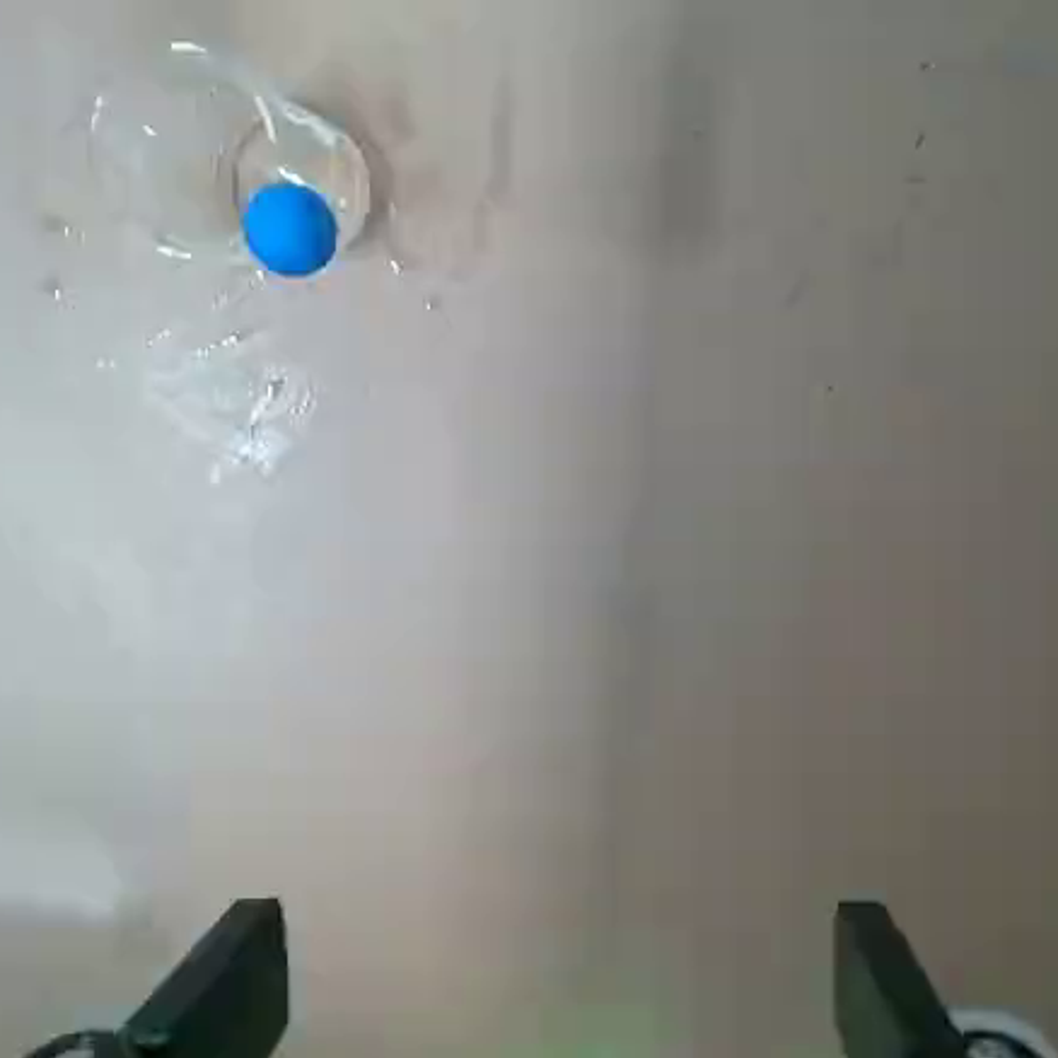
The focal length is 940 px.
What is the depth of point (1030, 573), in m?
0.545
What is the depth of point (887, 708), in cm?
57.5
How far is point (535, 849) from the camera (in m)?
0.627
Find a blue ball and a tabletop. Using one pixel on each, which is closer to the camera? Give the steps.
Blue ball: pixel (291, 230), depth ≈ 34.8 cm
Tabletop: pixel (807, 605), depth ≈ 56.6 cm
Compare the depths: 34.8 < 56.6
Answer: blue ball
